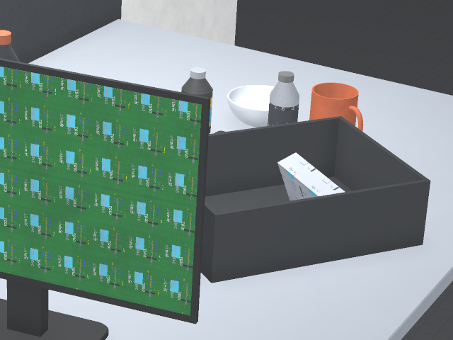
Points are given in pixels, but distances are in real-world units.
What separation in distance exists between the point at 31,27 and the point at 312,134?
797 mm

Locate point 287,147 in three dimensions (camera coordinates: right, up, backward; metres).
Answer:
(0.111, 0.040, -2.799)

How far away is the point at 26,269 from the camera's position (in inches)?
87.40

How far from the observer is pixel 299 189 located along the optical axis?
8.712 feet

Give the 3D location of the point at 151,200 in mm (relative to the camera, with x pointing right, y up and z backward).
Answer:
(-102, -41, -2104)

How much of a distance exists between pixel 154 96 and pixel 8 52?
601 mm

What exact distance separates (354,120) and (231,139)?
13.61 inches

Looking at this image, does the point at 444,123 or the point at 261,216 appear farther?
the point at 444,123

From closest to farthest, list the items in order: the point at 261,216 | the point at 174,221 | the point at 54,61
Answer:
the point at 174,221
the point at 261,216
the point at 54,61

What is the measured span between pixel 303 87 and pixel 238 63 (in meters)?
0.187

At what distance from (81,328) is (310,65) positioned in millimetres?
1281

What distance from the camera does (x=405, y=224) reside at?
8.548 feet

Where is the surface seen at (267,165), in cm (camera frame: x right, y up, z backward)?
(7.3, 0.8, -279.4)

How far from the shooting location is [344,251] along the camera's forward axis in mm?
2569

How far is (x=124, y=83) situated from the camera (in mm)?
2053

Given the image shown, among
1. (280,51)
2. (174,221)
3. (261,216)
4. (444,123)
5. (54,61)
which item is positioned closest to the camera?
(174,221)

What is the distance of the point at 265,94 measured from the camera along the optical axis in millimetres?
3149

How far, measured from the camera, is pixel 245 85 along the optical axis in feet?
10.787

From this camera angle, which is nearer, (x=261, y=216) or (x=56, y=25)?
(x=261, y=216)

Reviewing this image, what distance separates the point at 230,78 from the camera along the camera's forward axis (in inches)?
130.77

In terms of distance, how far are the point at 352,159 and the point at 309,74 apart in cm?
59.8

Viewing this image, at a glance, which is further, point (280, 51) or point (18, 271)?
point (280, 51)

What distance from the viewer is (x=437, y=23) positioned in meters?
5.820
